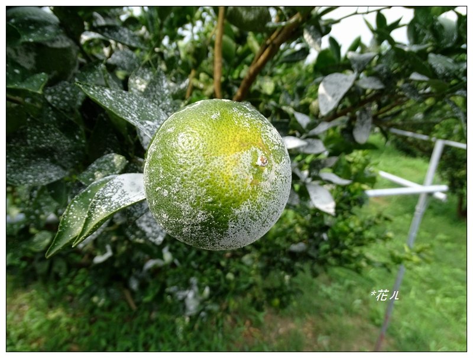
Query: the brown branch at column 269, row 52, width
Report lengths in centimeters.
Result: 1.7 centimeters
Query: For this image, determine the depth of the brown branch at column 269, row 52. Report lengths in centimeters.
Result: 50.0 centimeters
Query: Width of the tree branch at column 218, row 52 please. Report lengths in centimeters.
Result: 0.9 centimeters
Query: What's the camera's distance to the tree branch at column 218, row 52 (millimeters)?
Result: 556 millimeters
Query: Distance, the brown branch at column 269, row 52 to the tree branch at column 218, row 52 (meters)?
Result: 0.086 meters
